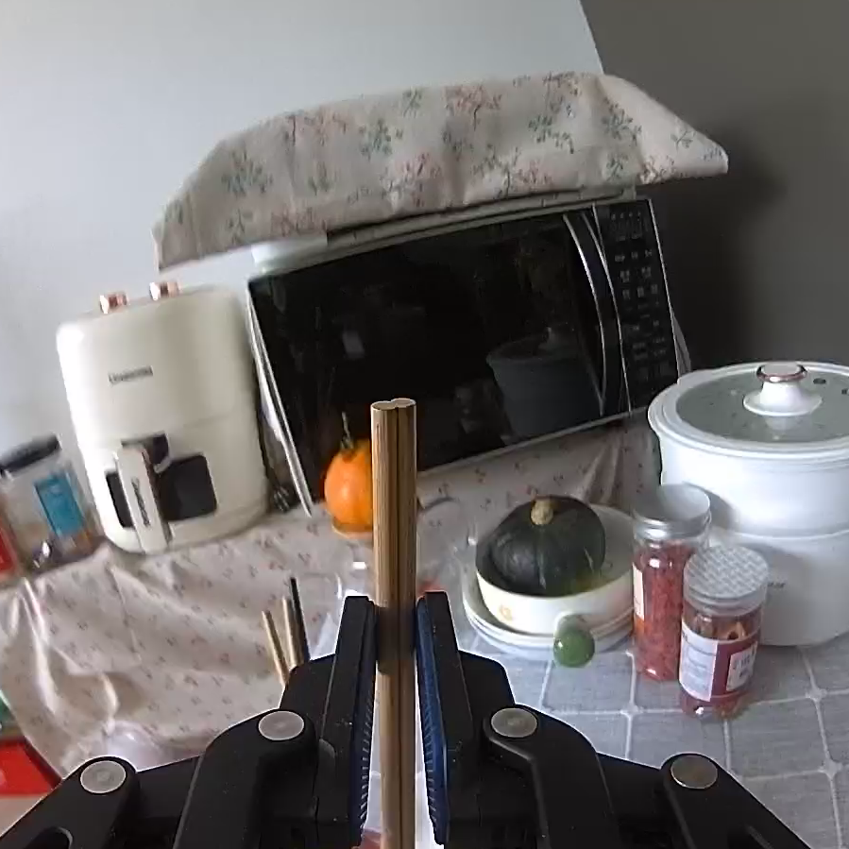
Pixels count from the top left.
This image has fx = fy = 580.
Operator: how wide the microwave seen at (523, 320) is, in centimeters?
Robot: 25.4 centimeters
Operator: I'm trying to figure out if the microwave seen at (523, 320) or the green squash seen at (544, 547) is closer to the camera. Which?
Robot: The green squash
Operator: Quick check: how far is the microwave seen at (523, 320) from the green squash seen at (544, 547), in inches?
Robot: 9.8 inches
